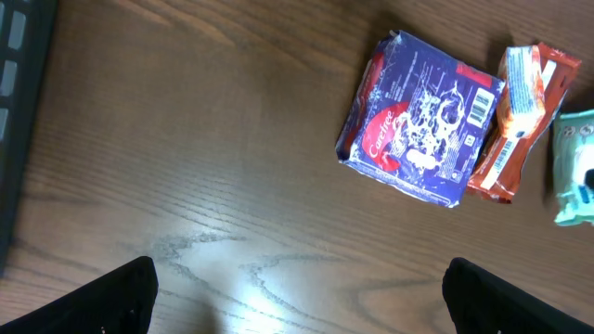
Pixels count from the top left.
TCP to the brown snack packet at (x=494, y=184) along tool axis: 0.198 m.
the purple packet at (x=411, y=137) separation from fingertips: 0.198 m.
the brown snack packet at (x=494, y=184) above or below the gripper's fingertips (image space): Above.
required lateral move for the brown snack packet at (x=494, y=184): Right.
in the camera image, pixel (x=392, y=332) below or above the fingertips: Below.
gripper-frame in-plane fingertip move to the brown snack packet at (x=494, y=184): Right: 0.200 m, down: 0.078 m.
